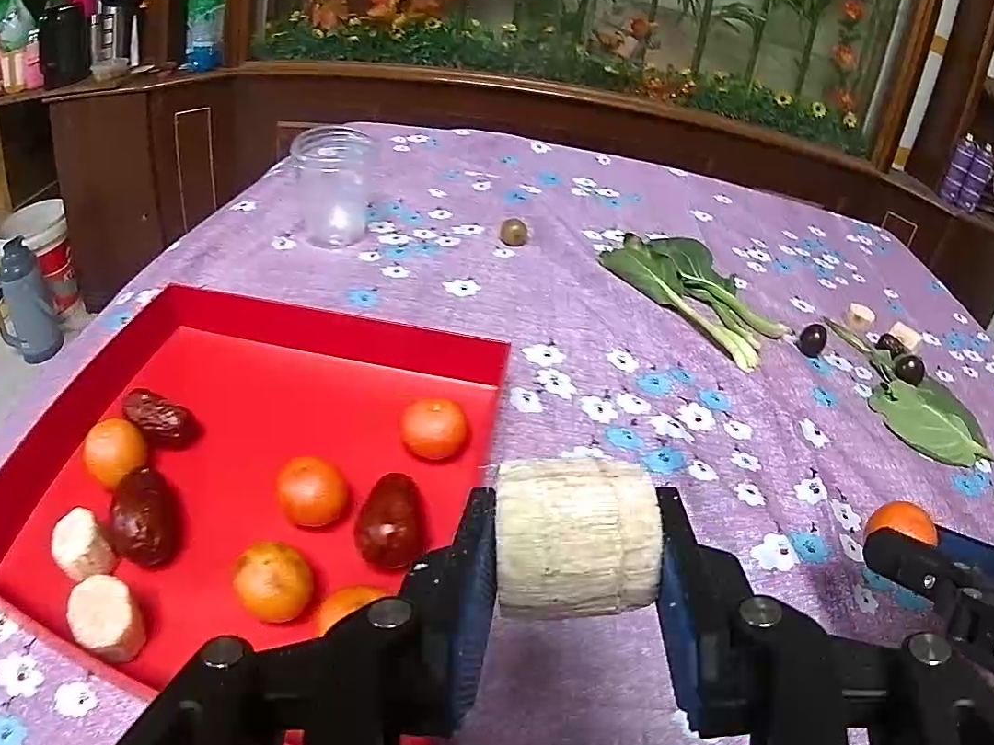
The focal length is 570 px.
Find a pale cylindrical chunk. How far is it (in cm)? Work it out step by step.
Pixel: (579, 539)
Endpoints: (497, 539), (661, 536)
Span in pixels = sqrt((661 - 497)^2 + (539 - 536)^2) = 164 px
Actual span ≈ 3.0 cm
Distance from the camera = focal length * actual span / span in pixels = 570 * 3.0 / 164 = 10.4 cm
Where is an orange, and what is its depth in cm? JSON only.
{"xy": [907, 518], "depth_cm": 19.9}
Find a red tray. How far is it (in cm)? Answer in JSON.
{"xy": [278, 381], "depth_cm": 29.5}
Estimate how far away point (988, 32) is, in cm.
111.0
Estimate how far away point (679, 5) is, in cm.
121.8
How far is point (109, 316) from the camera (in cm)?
29.0
